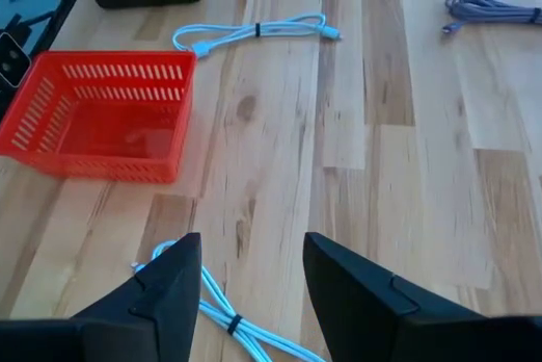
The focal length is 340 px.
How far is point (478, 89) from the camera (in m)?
0.310
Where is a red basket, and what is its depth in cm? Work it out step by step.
Location: (96, 121)
Endpoints: (87, 176), (96, 52)
Size in the image = sqrt((96 - 87)**2 + (176 - 52)**2) = 124 px
Physical size ~ 11.4 cm
Distance from the camera = focal length * physical size / size in the image = 340 * 11.4 / 124 = 31.3 cm
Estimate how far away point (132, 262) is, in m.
0.269
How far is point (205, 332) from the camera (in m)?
0.240
